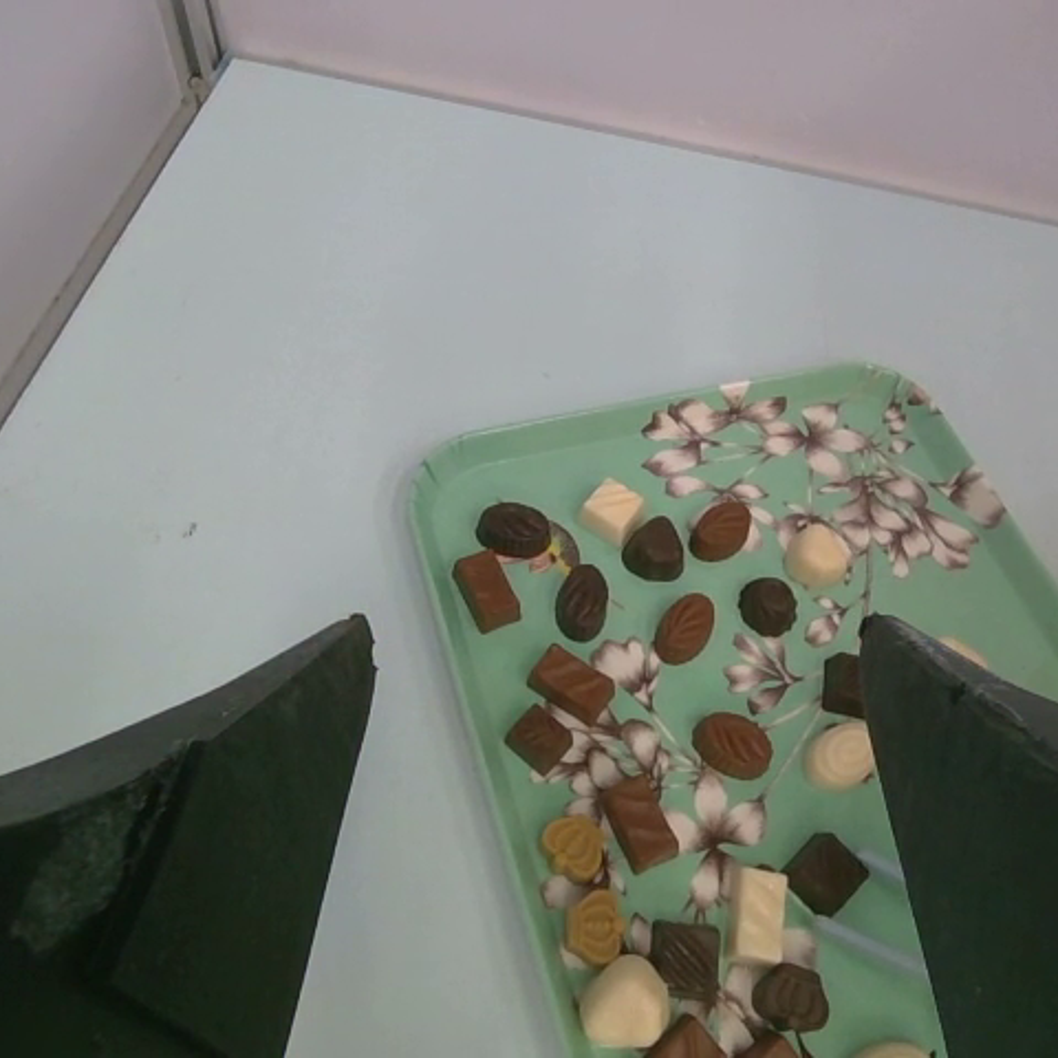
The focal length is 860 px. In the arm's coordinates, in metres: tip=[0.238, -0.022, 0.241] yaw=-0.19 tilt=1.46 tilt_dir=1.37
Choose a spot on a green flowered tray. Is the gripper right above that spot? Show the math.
Green flowered tray: at (845, 446)
Where the gripper would land: (535, 891)
Offset right in the image ≈ 0.164 m
Offset up in the image ≈ 0.245 m
Image right, in the arm's axes = (cos(yaw), sin(yaw)) = (cos(-0.19), sin(-0.19)) = (0.982, -0.189)
Image up, in the arm's axes = (-sin(yaw), cos(yaw)) = (0.189, 0.982)
Move = offset right * image right + offset up * image up = 0.164 * (0.982, -0.189) + 0.245 * (0.189, 0.982) = (0.207, 0.210) m
New position = tip + move = (0.238, -0.022) + (0.207, 0.210) = (0.445, 0.188) m
Distance to move = sqrt(0.207^2 + 0.210^2) = 0.295 m
Lined up (within 0.02 m)? 0.295 >= 0.02, so no
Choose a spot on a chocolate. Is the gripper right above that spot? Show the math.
Chocolate: at (560, 677)
Where the gripper would land: (535, 891)
Offset right in the image ≈ 0.006 m
Offset up in the image ≈ 0.089 m
Image right, in the arm's axes = (cos(yaw), sin(yaw)) = (cos(-0.19), sin(-0.19)) = (0.982, -0.189)
Image up, in the arm's axes = (-sin(yaw), cos(yaw)) = (0.189, 0.982)
Move = offset right * image right + offset up * image up = 0.006 * (0.982, -0.189) + 0.089 * (0.189, 0.982) = (0.023, 0.086) m
New position = tip + move = (0.238, -0.022) + (0.023, 0.086) = (0.261, 0.064) m
Distance to move = sqrt(0.023^2 + 0.086^2) = 0.089 m
Lined up (within 0.02 m)? 0.089 >= 0.02, so no
